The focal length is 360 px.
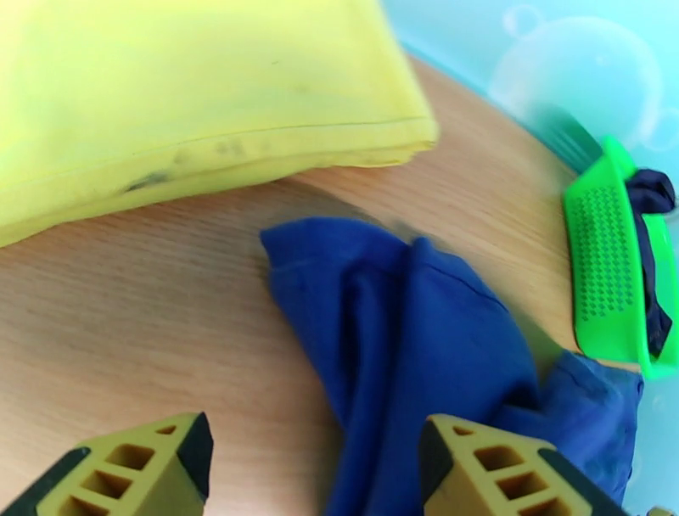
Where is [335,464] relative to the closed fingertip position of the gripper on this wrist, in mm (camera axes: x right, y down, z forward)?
(6, 61, 78)

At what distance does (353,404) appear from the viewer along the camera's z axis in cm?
15.7

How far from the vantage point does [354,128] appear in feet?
0.612

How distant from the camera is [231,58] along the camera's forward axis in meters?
0.172

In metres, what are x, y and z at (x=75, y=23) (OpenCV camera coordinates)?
(-0.157, -0.153, 0.141)

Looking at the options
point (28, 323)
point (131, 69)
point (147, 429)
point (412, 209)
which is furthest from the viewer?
point (412, 209)

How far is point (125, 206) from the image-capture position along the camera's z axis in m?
0.149

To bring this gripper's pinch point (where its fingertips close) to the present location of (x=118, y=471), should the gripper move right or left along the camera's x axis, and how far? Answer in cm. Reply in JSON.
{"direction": "left", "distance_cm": 4.5}

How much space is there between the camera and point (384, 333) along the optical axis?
0.167m

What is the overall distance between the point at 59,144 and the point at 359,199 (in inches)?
6.92

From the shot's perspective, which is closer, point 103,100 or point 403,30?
point 103,100

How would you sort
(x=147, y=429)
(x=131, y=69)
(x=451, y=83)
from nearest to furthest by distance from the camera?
(x=147, y=429)
(x=131, y=69)
(x=451, y=83)

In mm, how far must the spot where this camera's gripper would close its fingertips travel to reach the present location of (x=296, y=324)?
83

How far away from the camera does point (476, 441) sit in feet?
0.228

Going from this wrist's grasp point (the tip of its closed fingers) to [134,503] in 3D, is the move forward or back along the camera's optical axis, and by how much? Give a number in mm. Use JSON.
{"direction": "back", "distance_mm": 43}

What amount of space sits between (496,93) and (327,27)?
0.271 meters

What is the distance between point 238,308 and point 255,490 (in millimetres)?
96

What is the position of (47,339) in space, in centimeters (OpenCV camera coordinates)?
(-13.3, 3.8, 13.0)

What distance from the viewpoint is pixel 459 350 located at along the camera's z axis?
15.9cm

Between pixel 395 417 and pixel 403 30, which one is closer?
pixel 395 417

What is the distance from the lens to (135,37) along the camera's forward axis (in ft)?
0.509

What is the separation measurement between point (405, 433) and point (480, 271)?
0.470 feet

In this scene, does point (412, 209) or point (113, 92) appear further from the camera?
point (412, 209)

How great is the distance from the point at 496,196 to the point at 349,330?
0.639 feet

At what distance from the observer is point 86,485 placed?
0.048 meters

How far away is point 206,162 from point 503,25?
0.335m

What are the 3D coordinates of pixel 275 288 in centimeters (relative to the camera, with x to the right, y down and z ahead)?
(-2.2, 1.3, 17.4)
